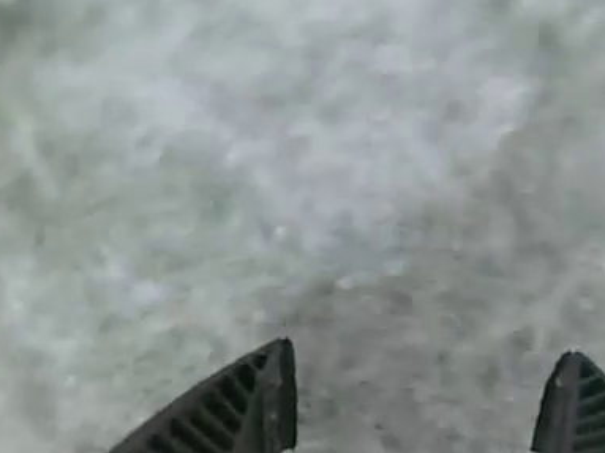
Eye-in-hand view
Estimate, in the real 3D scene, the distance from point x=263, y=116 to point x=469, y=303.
6.0cm
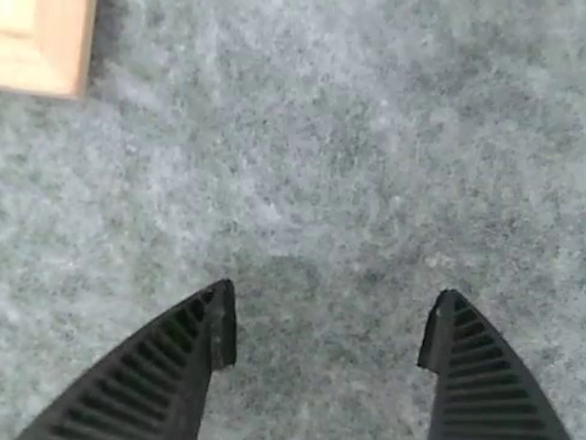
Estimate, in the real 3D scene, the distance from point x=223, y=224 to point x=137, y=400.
4.6cm
